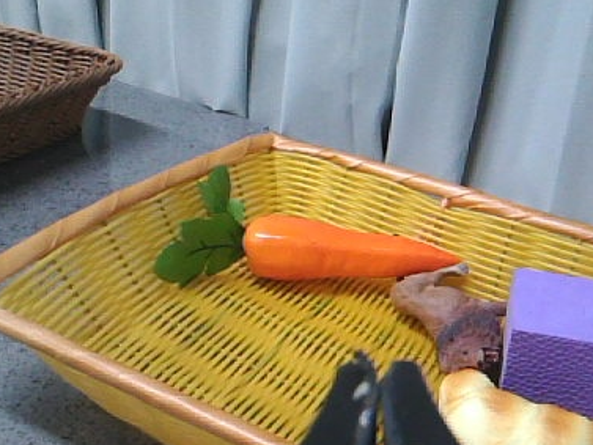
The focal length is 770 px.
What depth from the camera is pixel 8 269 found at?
15.36 inches

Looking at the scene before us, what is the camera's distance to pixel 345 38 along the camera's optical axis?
68.1 cm

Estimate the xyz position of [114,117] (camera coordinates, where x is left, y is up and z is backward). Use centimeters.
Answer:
(17.4, 10.1, -76.2)

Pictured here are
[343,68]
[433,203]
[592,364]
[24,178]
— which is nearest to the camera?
[592,364]

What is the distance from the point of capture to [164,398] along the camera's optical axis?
0.30 metres

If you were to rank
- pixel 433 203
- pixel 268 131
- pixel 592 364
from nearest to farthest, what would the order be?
pixel 592 364
pixel 433 203
pixel 268 131

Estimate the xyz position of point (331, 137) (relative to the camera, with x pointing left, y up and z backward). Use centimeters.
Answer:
(-3.3, 8.2, -74.1)

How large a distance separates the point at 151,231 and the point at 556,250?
0.25 meters

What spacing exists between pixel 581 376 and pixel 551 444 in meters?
0.06

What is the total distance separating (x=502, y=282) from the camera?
1.611ft

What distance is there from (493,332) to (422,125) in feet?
0.99

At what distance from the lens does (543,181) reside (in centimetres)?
66.0

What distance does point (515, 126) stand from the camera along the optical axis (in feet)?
2.20

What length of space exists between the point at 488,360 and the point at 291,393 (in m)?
0.11

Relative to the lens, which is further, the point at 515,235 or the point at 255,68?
the point at 255,68

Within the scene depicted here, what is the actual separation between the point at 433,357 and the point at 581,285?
95 mm

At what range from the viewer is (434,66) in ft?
2.17

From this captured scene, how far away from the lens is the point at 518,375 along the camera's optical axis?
0.39 m

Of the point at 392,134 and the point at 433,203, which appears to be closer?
the point at 433,203

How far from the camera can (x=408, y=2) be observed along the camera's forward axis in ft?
2.14

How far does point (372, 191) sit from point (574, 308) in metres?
0.18

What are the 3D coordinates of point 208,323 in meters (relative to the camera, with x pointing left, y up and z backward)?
(0.050, -0.058, -0.456)

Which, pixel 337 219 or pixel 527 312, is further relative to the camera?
pixel 337 219
